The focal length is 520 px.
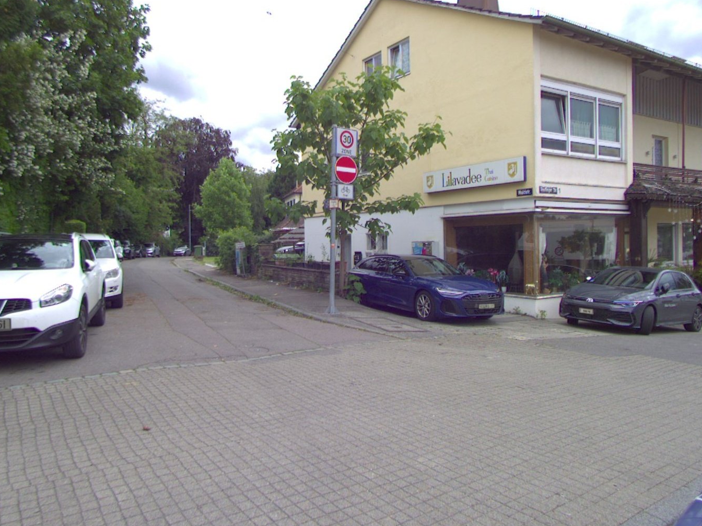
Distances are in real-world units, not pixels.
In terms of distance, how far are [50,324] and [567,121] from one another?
1312 cm

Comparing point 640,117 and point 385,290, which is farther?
point 640,117

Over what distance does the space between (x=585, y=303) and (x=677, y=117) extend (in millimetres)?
12080

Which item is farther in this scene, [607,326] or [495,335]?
[607,326]

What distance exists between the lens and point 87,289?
265 inches

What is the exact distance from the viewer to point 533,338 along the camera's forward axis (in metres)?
9.76

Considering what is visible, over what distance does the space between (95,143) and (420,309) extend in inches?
376

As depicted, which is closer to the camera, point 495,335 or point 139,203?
point 495,335

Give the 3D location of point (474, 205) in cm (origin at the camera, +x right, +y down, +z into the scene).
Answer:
(343, -158, 1504)

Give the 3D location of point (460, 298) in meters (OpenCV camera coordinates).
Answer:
(2.29, 0.72, 11.33)

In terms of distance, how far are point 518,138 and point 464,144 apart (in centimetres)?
178

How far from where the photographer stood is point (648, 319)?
11818 mm

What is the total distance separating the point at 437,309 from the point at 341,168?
361 cm

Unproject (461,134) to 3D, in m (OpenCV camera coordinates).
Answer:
(3.12, -3.56, 15.14)

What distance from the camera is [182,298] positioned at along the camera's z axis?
1324cm

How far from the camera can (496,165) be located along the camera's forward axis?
14.0m

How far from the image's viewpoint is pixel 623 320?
38.2ft

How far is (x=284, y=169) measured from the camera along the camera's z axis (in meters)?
14.2

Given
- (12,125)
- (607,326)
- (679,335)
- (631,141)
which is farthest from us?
(631,141)

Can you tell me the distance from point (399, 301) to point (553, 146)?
561 cm

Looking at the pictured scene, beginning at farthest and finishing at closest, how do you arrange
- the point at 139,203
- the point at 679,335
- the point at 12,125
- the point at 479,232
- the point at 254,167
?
the point at 254,167 → the point at 139,203 → the point at 479,232 → the point at 679,335 → the point at 12,125

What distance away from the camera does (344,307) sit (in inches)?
474

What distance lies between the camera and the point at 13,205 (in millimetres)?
10931
